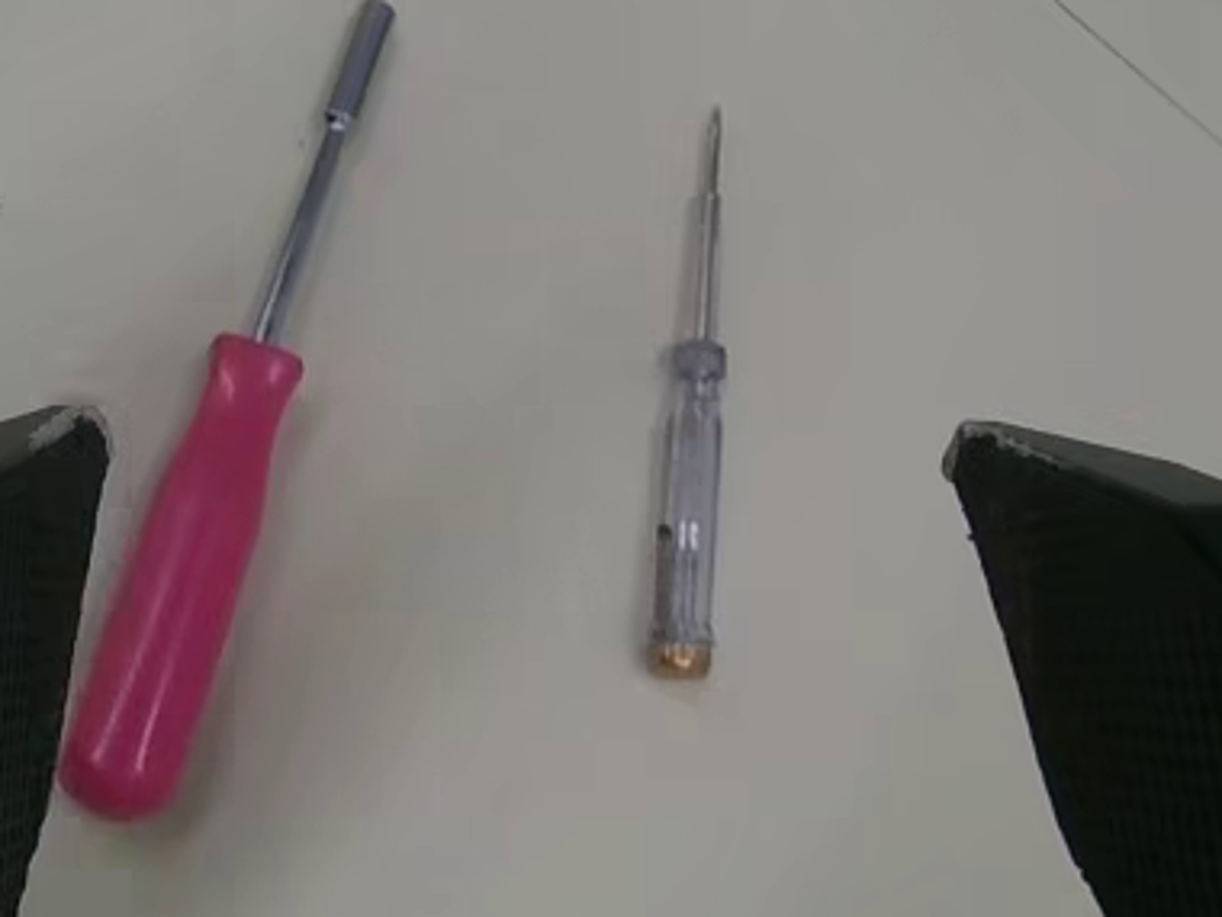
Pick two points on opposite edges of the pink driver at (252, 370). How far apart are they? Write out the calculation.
Real span ≈ 16.7 cm
Opposite edges: (105, 814), (375, 2)
Span in the image = √((375 − 105)² + (814 − 2)²) = 856 px
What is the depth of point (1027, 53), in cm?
32.2
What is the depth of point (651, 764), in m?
0.23
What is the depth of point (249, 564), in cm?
22.4
